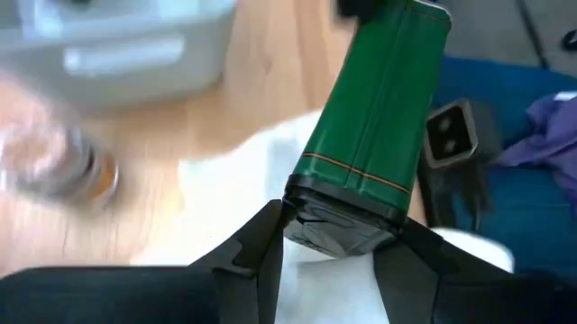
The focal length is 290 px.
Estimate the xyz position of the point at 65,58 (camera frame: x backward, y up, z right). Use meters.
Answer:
(-0.137, 0.051, -0.107)

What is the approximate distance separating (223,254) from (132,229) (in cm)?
14.8

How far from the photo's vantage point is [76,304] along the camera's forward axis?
0.036 m

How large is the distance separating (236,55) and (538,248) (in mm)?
581

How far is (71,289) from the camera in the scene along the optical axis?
35 millimetres

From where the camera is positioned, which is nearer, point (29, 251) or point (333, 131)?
point (333, 131)

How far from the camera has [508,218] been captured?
0.504 metres

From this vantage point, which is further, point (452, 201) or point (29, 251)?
point (452, 201)

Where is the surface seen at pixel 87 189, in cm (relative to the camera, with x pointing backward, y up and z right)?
(-15.8, -1.3, -11.2)

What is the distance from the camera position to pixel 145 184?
0.636 ft

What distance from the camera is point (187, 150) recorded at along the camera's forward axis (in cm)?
20.8

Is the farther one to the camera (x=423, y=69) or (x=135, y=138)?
(x=135, y=138)

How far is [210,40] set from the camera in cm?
16.7

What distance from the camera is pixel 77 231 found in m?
0.176

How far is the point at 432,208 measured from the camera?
0.242 m

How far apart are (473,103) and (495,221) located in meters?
0.393

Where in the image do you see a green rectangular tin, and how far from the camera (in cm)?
(379,135), 7.4 cm
